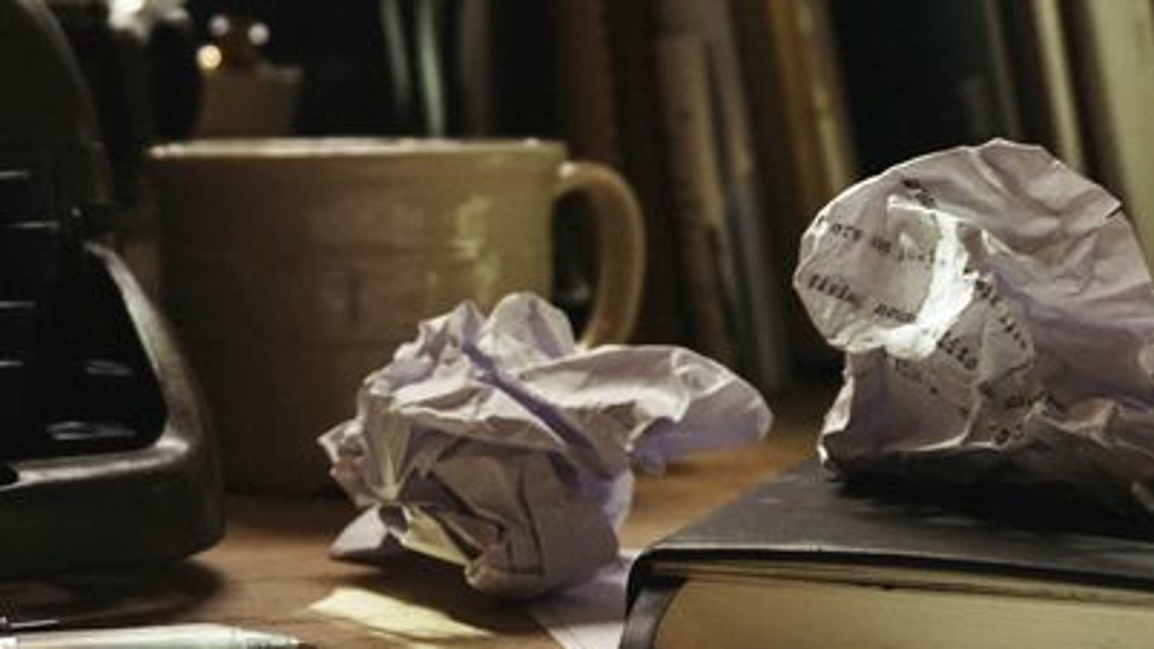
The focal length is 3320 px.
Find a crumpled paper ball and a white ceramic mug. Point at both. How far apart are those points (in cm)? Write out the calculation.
Crumpled paper ball: pixel (1011, 337), depth: about 63.4 cm
White ceramic mug: pixel (357, 271), depth: about 80.0 cm
Offset in the image plane: about 12.6 cm
Depth offset = 80.0 - 63.4 = 16.6 cm
Distance = sqrt(offset in the image plane^2 + depth offset^2) = sqrt(12.6^2 + 16.6^2) = 20.8 cm
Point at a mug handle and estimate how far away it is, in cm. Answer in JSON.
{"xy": [610, 248], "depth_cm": 83.5}
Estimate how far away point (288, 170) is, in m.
0.797
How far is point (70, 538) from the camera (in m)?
0.685
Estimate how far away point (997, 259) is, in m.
0.638
